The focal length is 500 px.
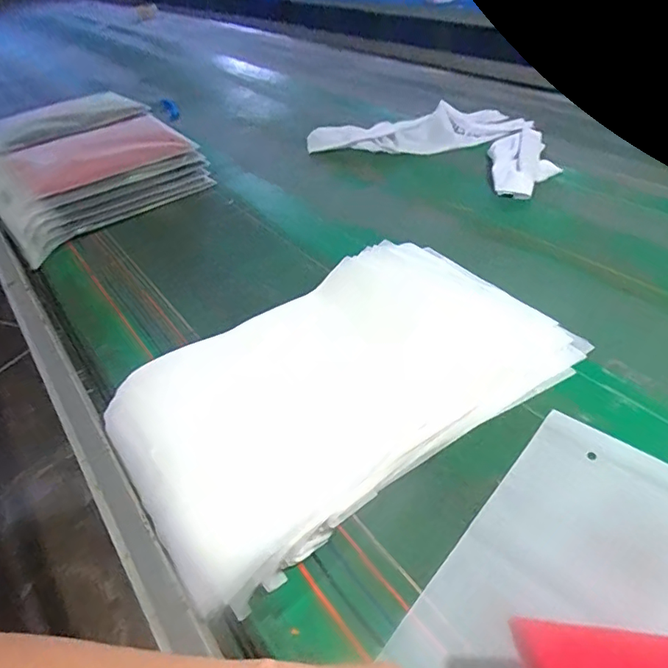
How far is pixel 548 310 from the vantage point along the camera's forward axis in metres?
0.670

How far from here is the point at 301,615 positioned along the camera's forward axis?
1.308 ft

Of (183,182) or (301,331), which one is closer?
(301,331)

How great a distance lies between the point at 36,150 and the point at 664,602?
4.156 ft

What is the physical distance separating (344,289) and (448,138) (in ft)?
2.077

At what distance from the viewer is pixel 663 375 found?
0.565 m

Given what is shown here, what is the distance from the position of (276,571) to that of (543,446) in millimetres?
275

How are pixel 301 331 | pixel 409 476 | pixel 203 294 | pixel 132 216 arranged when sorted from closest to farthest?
pixel 409 476 < pixel 301 331 < pixel 132 216 < pixel 203 294

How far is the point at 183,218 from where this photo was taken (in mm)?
1102

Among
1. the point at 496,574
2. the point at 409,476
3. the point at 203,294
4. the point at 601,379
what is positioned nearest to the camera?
the point at 496,574

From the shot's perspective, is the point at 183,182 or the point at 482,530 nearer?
the point at 482,530

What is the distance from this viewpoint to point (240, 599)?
39.5 centimetres

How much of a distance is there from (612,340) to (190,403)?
516 millimetres

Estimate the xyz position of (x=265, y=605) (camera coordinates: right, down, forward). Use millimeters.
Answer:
(-56, 221, 406)

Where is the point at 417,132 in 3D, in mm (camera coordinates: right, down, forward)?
(188, -454, 1124)

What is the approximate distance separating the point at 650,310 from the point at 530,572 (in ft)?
1.397

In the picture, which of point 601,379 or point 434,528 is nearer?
point 434,528

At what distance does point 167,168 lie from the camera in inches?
39.54

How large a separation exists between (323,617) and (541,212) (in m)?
0.722

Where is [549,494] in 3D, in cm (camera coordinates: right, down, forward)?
(19.8, 14.7, 46.0)

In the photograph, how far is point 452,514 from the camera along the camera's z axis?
0.445 m

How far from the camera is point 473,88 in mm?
1988

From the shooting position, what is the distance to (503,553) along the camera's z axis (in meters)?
0.430
